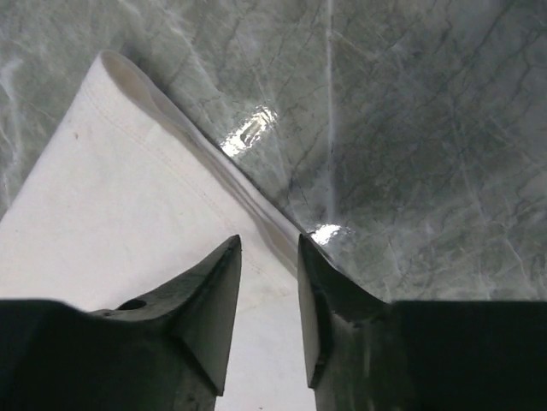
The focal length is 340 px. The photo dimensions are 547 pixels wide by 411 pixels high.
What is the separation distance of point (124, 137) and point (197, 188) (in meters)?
0.04

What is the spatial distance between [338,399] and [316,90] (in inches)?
4.34

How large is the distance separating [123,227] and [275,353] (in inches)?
4.62

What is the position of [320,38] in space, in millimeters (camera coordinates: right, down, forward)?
(16, -64, 130)

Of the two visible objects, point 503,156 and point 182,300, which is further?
point 503,156

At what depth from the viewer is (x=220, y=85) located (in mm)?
146

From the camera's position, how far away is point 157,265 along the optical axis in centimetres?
19.7

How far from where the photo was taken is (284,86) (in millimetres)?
140

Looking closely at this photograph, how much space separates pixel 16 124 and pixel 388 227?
0.20 metres

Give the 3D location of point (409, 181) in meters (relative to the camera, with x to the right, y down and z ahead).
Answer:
(0.055, -0.009, 0.144)

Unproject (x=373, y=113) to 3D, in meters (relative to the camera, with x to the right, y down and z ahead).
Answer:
(0.038, -0.037, 0.136)

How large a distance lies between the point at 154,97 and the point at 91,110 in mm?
37

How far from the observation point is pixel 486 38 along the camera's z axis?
4.60 inches

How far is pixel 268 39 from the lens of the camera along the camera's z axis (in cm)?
13.4

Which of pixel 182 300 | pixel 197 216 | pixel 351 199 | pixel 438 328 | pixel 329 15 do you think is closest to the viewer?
pixel 438 328

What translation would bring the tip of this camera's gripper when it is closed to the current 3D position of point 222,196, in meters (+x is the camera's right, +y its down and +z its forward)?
(-0.023, -0.022, 0.018)

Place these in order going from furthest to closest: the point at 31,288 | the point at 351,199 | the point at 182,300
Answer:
the point at 31,288, the point at 351,199, the point at 182,300

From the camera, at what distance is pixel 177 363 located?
0.07 m

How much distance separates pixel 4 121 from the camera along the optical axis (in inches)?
7.20

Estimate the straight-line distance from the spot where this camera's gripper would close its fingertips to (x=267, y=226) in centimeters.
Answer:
1.6

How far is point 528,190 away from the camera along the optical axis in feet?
0.44

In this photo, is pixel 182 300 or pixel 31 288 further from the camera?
pixel 31 288

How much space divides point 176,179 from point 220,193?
0.079ft

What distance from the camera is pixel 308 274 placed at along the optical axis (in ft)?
0.36

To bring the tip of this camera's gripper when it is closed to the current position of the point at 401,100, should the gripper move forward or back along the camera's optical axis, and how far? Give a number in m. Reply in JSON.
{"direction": "back", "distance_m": 0.018}

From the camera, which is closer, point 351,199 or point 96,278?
point 351,199

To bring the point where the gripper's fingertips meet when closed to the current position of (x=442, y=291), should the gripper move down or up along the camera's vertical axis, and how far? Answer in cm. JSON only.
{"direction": "down", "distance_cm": 2.4}
